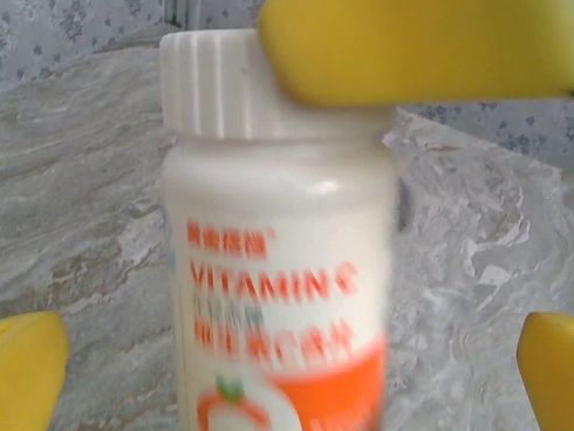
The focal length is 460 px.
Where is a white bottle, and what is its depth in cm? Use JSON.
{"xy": [281, 189], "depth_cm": 6.5}
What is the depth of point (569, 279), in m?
0.401
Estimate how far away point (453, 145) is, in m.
0.544
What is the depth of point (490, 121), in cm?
62.5
